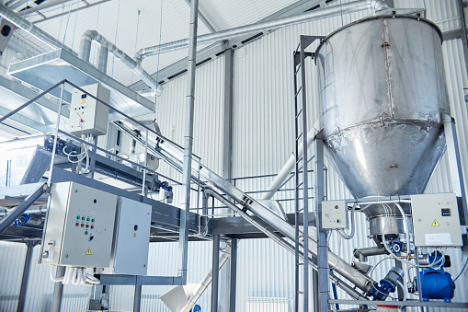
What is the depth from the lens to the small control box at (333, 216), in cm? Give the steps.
Opposite edges: (334, 200), (334, 229)
True size across the line of sight ≈ 33.8 cm
Apparent size = 229 − 200 = 29 px
Focal length ≈ 390 px
Distance from the camera = focal length × true size ÷ apparent size = 390 × 33.8 ÷ 29 = 454.6 cm
